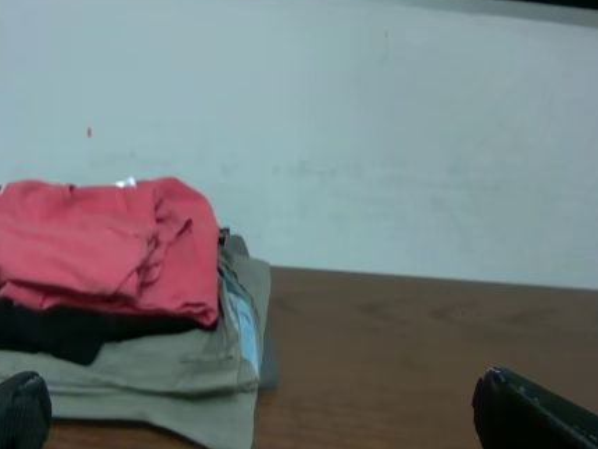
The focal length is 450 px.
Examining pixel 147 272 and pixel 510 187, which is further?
pixel 510 187

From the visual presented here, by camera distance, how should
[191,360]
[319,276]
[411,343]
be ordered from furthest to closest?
1. [319,276]
2. [411,343]
3. [191,360]

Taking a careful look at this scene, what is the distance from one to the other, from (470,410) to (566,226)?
1.228 feet

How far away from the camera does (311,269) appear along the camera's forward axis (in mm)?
652

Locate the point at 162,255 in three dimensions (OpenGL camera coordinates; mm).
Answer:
(-123, -28, -398)

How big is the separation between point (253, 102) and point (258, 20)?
94mm

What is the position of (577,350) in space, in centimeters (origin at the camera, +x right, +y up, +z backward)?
(32.3, -14.7, -54.5)

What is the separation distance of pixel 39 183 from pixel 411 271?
19.50 inches

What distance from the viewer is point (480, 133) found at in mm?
607

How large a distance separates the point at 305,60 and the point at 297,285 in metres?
0.283

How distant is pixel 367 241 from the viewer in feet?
2.118

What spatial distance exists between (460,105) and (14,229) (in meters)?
0.520

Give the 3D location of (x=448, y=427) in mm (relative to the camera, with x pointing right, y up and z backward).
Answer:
(128, -175, -395)

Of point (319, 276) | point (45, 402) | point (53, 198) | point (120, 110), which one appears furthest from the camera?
point (319, 276)

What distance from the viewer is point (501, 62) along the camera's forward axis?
579 mm

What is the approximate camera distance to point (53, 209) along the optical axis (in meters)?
0.390

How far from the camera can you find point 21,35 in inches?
20.15

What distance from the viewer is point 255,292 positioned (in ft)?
1.533

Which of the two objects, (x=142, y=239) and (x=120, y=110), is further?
(x=120, y=110)

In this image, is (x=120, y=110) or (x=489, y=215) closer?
(x=120, y=110)

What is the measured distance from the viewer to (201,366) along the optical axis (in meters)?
0.347

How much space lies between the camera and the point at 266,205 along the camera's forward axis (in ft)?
2.004

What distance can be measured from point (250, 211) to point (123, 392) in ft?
1.074
